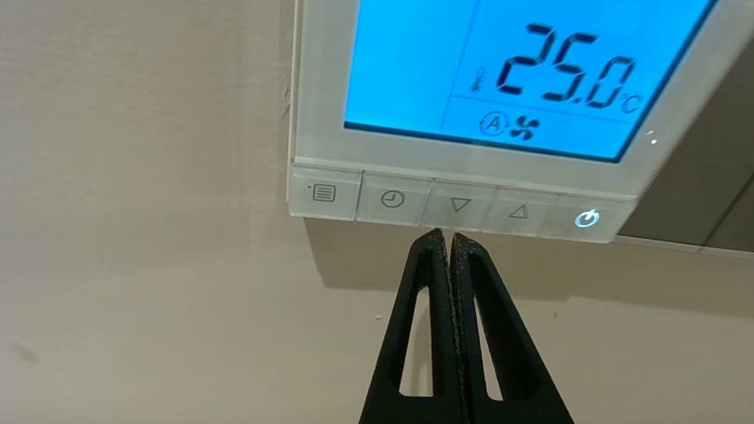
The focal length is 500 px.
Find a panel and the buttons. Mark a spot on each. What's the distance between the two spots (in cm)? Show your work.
Panel: pixel (318, 97), depth: about 10.0 cm
Buttons: pixel (460, 205), depth: about 12.3 cm
Offset in the image plane: about 3.7 cm
Depth offset = 12.3 - 10.0 = 2.3 cm
Straight-line distance = sqrt(offset in the image plane^2 + depth offset^2) = sqrt(3.7^2 + 2.3^2) = 4.4 cm
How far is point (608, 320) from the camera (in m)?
0.192
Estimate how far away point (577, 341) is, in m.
0.201
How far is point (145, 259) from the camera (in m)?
0.150
